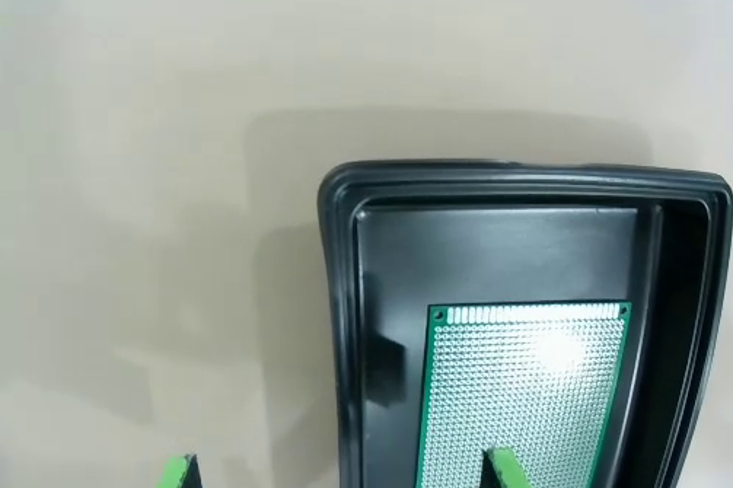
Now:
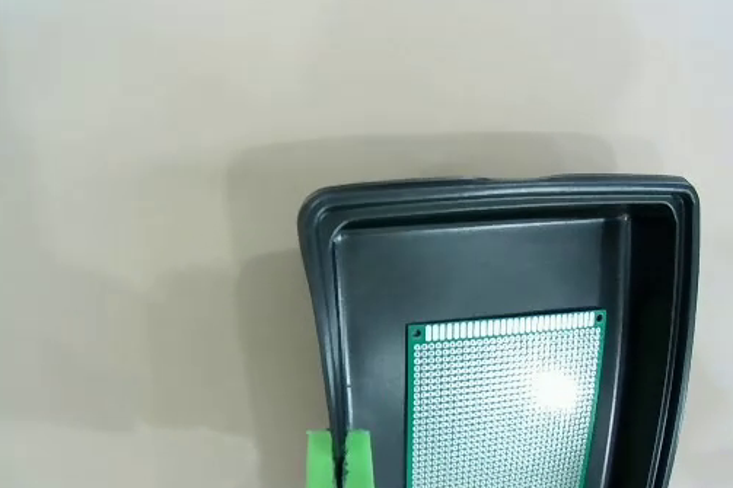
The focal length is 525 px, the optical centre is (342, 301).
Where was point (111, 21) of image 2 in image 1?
out of view
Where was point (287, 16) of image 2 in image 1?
out of view
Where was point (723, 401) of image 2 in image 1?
out of view
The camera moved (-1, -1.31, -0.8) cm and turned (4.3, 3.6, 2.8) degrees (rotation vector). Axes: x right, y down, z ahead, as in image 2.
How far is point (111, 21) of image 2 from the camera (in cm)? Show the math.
In image 1: out of view, so can't triangulate
Depth ≈ 13.5 cm
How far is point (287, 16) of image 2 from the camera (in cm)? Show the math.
In image 1: out of view, so can't triangulate
Depth ≈ 14.5 cm
